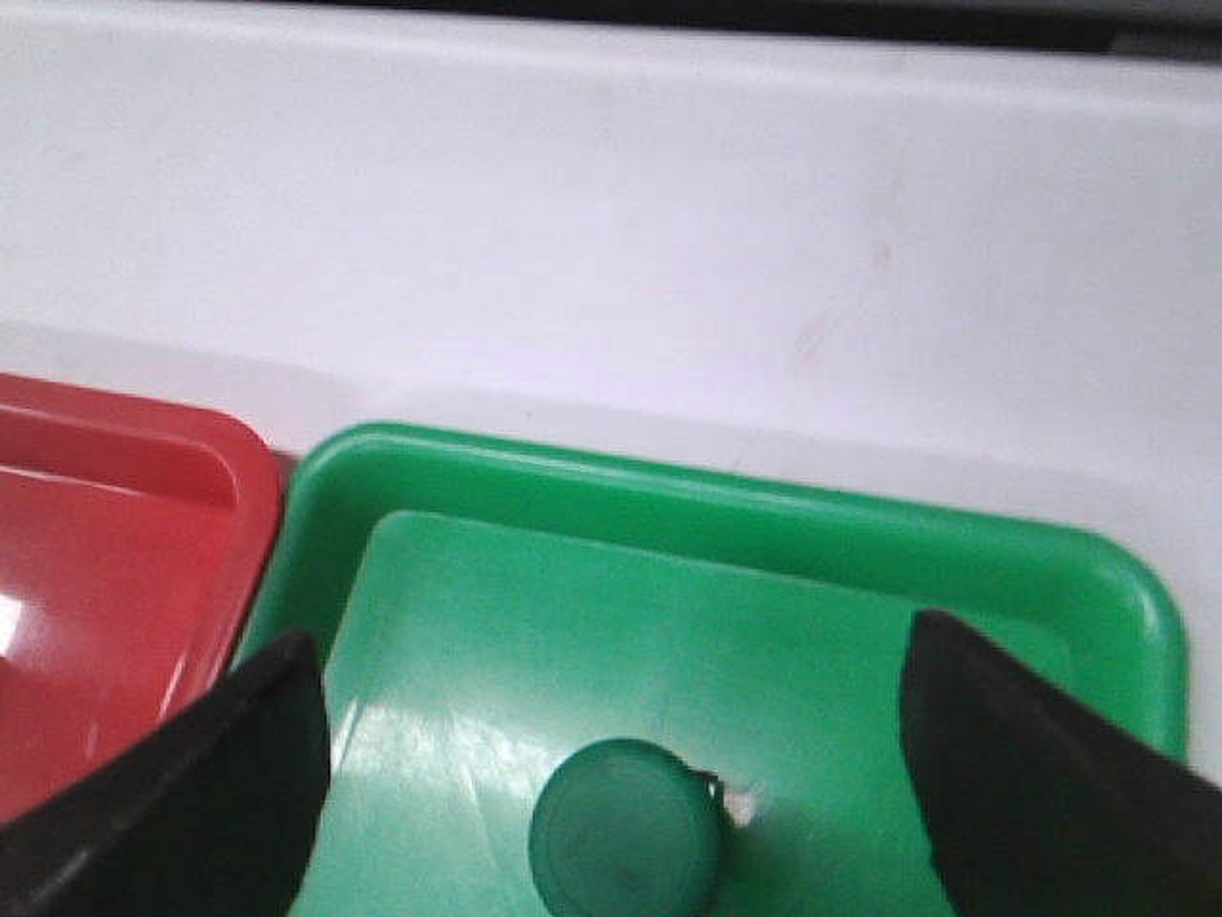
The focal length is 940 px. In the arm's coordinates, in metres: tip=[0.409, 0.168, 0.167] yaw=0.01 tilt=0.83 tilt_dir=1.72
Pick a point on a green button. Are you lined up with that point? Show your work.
Green button: pixel (625, 826)
Where the gripper would land if it went straight down: (694, 774)
Error right in the picture ≈ -0.014 m
Error up in the picture ≈ -0.009 m
Picture right, in the arm's axes = (cos(yaw), sin(yaw)) = (cos(0.01), sin(0.01)) = (1.000, 0.010)
Picture up, in the arm's axes = (-sin(yaw), cos(yaw)) = (-0.010, 1.000)
Move = error right × picture right + error up × picture up = -0.014 × (1.000, 0.010) + (-0.009) × (-0.010, 1.000) = (-0.014, -0.009) m
Goal = tip + move = (0.409, 0.168) + (-0.014, -0.009) = (0.395, 0.159) m
Distance to move = √((-0.014)² + (-0.009)²) = 0.017 m
Lined up (within 0.02 m)? 0.017 < 0.02, so yes
